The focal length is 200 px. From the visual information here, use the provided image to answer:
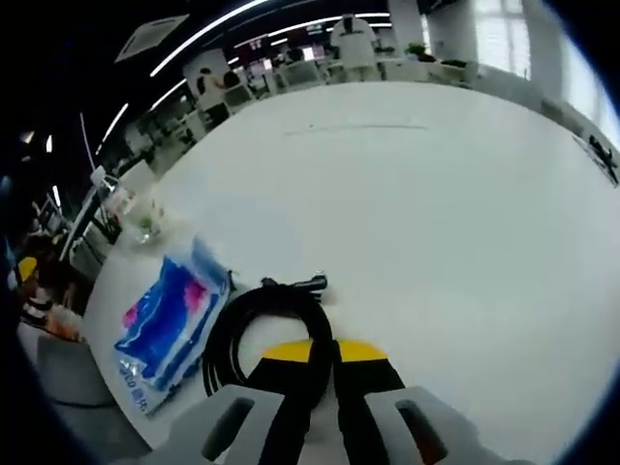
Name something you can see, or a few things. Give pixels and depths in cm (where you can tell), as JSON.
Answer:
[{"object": "coiled black cable", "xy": [254, 325]}, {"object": "packet", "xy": [167, 327], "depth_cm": 14.3}]

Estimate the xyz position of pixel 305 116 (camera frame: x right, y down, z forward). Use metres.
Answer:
(-0.034, -0.316, 0.452)

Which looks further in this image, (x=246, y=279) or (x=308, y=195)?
(x=308, y=195)

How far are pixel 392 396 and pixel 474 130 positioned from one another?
461 mm

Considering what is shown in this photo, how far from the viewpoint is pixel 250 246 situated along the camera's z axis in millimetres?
210

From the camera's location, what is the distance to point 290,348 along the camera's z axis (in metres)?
0.09

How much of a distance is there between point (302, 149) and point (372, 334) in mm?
301

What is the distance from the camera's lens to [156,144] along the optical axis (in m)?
3.14

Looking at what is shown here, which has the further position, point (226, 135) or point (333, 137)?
point (226, 135)

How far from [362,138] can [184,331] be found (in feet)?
1.19

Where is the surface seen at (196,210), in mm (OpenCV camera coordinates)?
(-202, -50, 292)

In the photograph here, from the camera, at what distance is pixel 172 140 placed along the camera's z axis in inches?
123.24

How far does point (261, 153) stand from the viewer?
35.9 centimetres

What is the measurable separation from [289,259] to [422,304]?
0.12 meters

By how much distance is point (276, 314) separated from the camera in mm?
157

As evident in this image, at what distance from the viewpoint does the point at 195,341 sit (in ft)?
0.46

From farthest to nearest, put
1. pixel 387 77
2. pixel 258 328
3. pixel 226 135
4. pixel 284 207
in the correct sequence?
pixel 387 77 → pixel 226 135 → pixel 284 207 → pixel 258 328

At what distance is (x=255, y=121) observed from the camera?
0.56 metres
